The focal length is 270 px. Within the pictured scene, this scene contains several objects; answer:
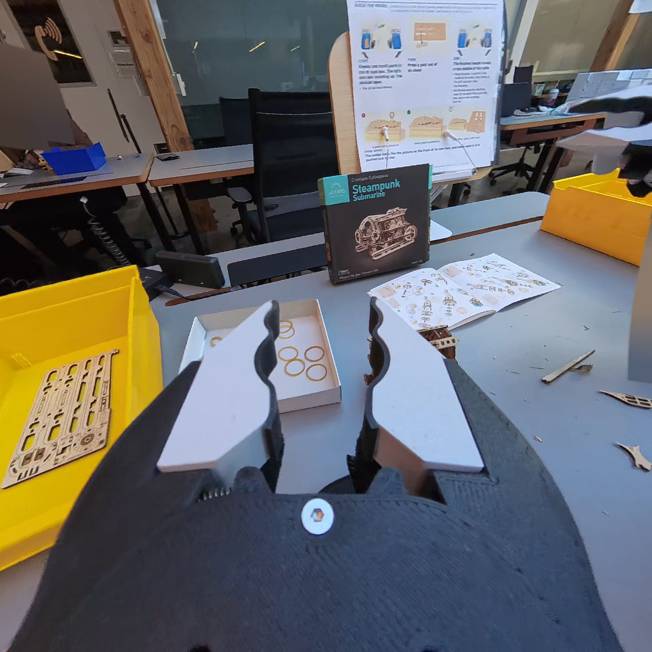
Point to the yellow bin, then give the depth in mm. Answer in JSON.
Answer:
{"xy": [106, 317], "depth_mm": 400}

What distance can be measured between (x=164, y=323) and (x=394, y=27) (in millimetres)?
599

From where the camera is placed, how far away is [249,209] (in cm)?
247.5

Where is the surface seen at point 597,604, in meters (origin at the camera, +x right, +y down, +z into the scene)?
(0.043, 0.044, 0.044)

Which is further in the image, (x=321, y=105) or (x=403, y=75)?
(x=321, y=105)

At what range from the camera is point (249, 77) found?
3.21m

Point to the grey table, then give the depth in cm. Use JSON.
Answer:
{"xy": [511, 405], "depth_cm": 31.2}

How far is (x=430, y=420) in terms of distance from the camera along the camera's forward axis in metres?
0.07

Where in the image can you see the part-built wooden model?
[437,339]

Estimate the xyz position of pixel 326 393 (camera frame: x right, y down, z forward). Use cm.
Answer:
(0.1, 7.4, 30.4)

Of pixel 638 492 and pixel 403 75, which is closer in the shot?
pixel 638 492

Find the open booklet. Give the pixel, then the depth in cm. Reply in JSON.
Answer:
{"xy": [462, 286], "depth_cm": 48.6}

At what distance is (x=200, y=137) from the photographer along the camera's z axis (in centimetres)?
340.8

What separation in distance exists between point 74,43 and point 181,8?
1209mm

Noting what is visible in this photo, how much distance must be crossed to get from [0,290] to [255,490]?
7.940 ft

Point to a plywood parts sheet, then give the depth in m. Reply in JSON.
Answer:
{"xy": [60, 416], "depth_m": 0.323}

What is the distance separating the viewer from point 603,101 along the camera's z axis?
32.3cm

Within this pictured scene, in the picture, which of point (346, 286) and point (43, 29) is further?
point (43, 29)

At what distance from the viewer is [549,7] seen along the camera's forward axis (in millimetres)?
3859

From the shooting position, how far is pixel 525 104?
8.073 ft

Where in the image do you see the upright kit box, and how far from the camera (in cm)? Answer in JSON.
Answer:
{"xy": [377, 222], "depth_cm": 47.5}

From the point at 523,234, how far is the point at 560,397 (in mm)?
470

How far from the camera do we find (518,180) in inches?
136.55
